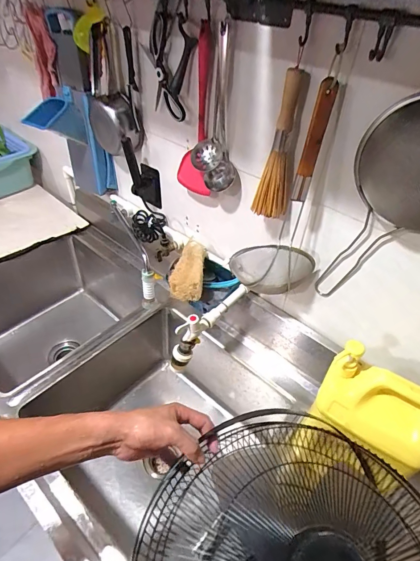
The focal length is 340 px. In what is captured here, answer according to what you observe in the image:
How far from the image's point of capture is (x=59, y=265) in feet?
4.17

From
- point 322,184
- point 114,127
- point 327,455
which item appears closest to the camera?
point 327,455

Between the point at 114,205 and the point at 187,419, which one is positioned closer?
the point at 187,419

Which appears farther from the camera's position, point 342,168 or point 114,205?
point 114,205

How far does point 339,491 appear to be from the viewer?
0.52m

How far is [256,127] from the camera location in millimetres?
667

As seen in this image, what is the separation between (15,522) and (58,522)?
850 mm

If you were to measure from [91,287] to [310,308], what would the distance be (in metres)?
0.93

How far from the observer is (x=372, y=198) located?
0.56 m

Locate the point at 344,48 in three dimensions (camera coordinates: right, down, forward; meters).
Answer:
(0.190, -0.329, 0.487)

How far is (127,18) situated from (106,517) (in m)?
1.15

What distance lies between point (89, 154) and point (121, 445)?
868 millimetres

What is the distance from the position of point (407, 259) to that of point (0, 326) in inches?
48.54

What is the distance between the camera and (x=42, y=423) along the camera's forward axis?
0.41m

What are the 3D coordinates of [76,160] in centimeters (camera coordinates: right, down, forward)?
(-41.6, -37.4, 107.6)

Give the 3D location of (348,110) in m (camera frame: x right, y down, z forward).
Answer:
(0.215, -0.264, 0.533)

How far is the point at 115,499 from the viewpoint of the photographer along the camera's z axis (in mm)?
867

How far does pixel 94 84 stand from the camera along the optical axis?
30.74 inches

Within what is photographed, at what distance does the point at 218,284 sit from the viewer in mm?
865

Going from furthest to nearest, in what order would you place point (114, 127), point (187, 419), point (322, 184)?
point (114, 127)
point (322, 184)
point (187, 419)

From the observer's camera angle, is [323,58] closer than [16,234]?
Yes

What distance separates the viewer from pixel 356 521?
497mm

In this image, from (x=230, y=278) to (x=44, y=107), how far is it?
2.213 ft
